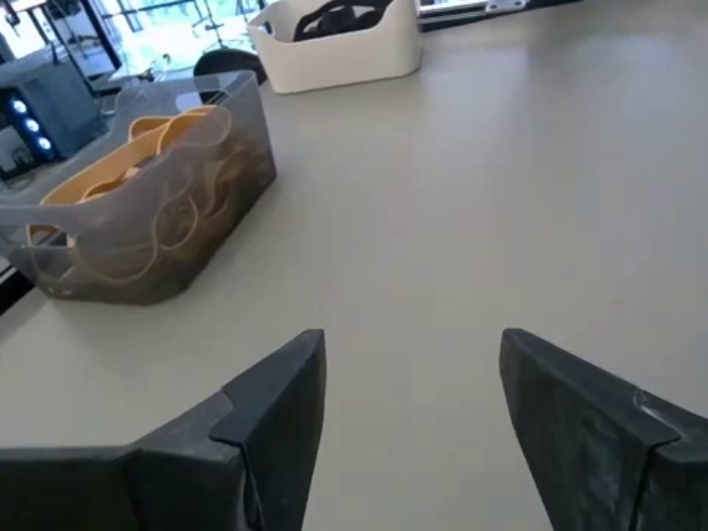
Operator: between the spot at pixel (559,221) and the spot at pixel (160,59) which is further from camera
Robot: The spot at pixel (160,59).
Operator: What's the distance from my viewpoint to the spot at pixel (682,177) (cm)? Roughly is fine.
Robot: Approx. 29 centimeters.
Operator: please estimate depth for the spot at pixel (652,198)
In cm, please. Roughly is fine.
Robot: Approx. 28 centimeters.
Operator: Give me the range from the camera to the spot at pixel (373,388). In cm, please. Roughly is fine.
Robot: Approx. 22 centimeters.
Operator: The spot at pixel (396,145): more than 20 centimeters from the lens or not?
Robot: Yep.
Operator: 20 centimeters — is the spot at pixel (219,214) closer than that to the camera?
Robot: Nope.
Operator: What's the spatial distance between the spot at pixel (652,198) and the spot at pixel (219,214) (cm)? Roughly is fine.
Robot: Approx. 28 centimeters.
